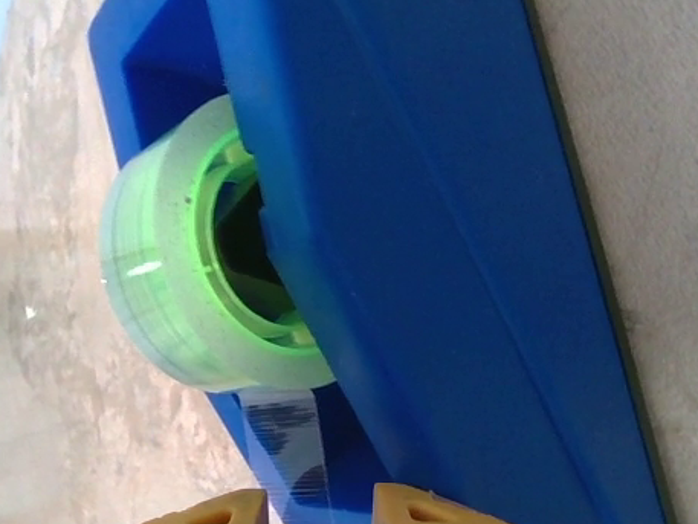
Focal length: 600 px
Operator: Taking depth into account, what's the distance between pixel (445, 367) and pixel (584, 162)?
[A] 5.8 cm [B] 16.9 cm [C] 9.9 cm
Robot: A
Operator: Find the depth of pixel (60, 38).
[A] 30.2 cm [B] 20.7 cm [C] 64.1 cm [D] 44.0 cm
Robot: A
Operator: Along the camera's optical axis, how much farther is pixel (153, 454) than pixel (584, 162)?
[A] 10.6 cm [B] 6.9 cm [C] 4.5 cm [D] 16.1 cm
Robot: D
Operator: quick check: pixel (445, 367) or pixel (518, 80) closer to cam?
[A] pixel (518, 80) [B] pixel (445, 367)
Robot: B
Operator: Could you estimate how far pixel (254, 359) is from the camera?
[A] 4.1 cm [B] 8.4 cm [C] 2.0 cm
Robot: B
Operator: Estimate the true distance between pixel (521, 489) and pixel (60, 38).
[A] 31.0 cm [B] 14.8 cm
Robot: A
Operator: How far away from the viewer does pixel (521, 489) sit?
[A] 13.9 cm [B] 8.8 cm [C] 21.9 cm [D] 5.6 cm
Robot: B
